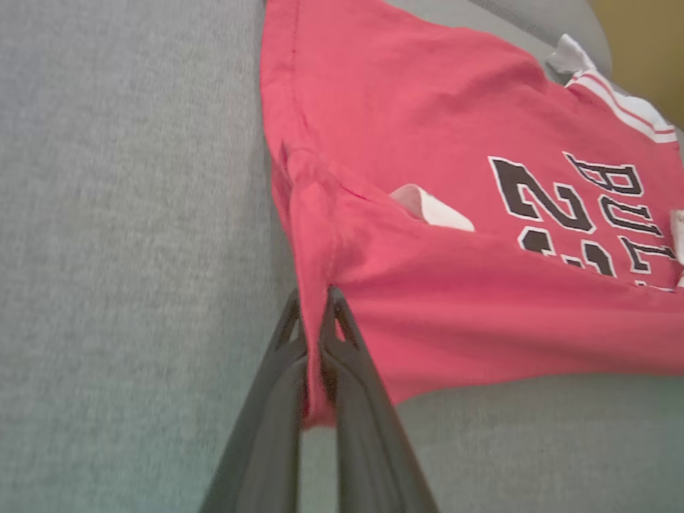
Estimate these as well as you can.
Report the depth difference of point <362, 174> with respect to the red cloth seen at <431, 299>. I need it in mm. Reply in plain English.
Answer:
Looks like 32 mm.
